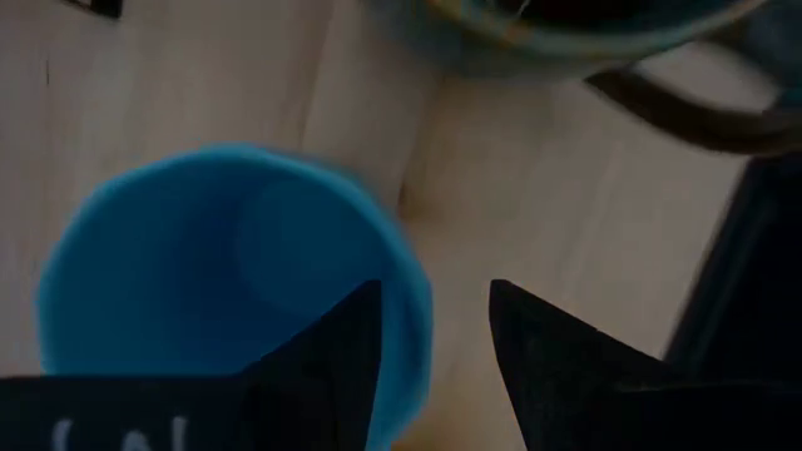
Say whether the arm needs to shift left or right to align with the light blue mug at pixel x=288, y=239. left
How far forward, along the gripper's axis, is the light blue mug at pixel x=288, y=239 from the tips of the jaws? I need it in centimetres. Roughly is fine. About 4 cm.
